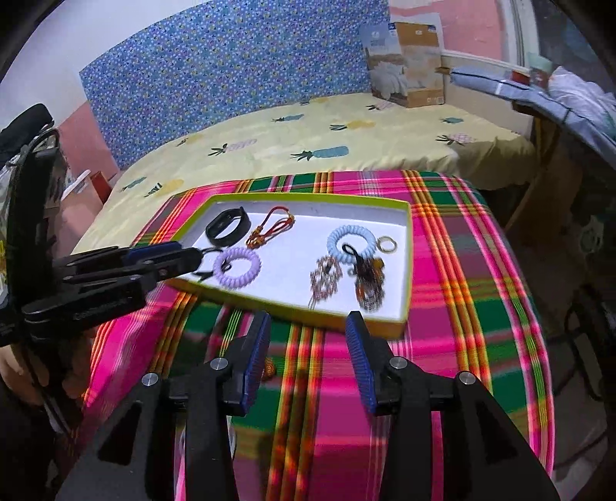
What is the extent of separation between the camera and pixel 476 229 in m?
0.237

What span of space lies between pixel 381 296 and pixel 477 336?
0.323ft

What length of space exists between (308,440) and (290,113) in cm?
132.0

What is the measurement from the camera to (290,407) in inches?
5.98

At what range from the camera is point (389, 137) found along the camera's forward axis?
66.8cm

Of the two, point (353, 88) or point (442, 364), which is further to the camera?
point (353, 88)

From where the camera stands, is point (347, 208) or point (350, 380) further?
point (347, 208)

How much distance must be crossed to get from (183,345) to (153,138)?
1.443m

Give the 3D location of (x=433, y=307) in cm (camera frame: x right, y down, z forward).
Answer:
(11.3, 4.4, 18.7)

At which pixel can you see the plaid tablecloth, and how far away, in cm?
(442, 347), 16.0 cm

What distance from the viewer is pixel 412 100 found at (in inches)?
38.42

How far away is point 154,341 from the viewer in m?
0.205

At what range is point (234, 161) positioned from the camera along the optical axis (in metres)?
0.709

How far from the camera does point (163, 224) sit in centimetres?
36.6

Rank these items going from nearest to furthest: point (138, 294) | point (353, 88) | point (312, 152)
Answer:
point (138, 294) → point (312, 152) → point (353, 88)

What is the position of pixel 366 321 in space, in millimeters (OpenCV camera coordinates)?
(43, 45, 163)

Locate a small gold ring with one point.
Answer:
[387, 243]

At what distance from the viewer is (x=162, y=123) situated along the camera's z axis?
3.400ft

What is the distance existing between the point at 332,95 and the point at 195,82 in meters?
0.832
